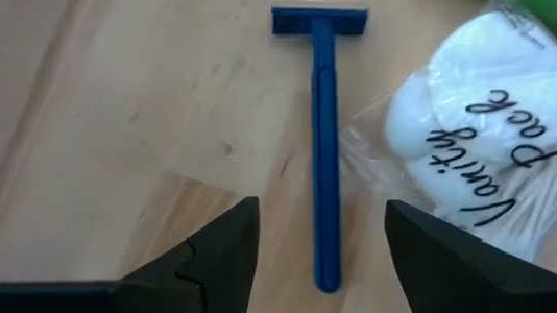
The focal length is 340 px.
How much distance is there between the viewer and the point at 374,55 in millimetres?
148

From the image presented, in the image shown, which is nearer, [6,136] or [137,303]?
[137,303]

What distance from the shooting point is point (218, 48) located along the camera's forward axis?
5.71 inches

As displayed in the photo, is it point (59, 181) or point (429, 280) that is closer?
point (429, 280)

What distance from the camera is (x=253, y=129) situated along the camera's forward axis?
141mm

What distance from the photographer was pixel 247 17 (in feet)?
0.484

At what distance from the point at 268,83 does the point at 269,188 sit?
44 mm

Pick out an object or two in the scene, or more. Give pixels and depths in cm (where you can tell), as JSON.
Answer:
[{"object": "blue-handled razor", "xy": [323, 119], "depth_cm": 13.0}, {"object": "clear-wrapped white packet", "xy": [488, 140]}]

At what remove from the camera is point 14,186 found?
13.4cm

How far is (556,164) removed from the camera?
0.404 feet

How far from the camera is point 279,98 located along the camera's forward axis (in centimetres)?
14.3

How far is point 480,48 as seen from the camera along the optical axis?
0.428 feet

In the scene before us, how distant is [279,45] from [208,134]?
49mm

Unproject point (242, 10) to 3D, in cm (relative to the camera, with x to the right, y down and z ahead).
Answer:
(-1.6, -6.4, 14.8)

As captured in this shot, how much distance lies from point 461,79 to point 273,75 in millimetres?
76

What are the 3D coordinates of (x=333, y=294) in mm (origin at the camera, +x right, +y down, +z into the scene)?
(22, 55, 133)

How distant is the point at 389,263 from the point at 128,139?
11.7cm

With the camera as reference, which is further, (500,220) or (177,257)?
(500,220)
